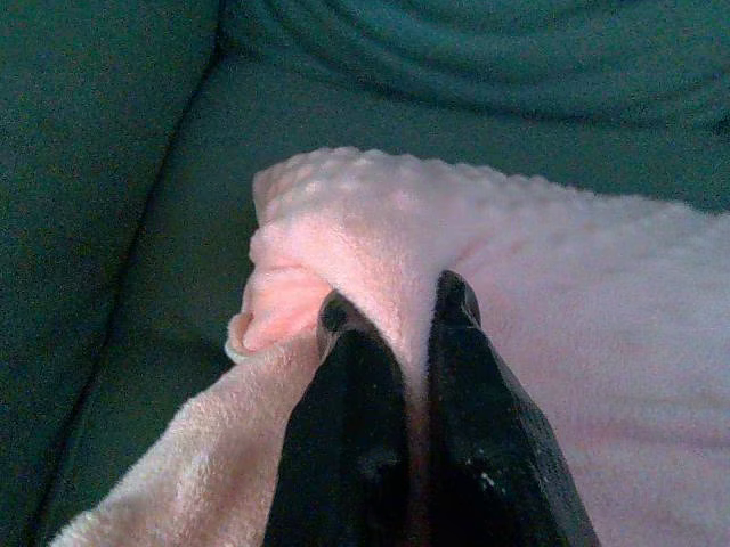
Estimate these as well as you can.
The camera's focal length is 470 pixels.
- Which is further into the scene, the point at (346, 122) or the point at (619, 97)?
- The more distant is the point at (619, 97).
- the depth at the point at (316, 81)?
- It's roughly 342 millimeters from the lens.
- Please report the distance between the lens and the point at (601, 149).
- Close to 348 millimeters.
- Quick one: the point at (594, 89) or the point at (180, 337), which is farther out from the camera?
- I think the point at (594, 89).
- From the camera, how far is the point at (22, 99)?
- It's 168 millimeters away.
